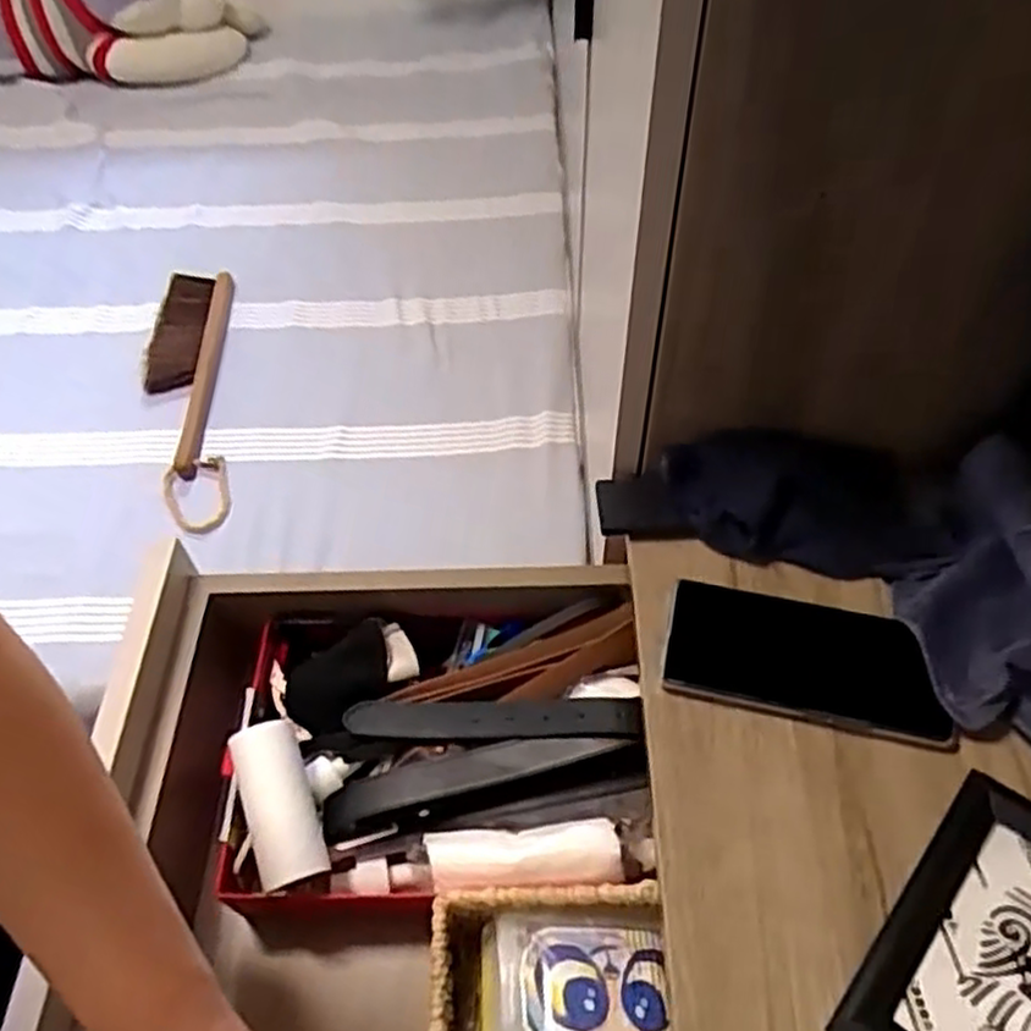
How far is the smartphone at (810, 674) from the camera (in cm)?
51.4
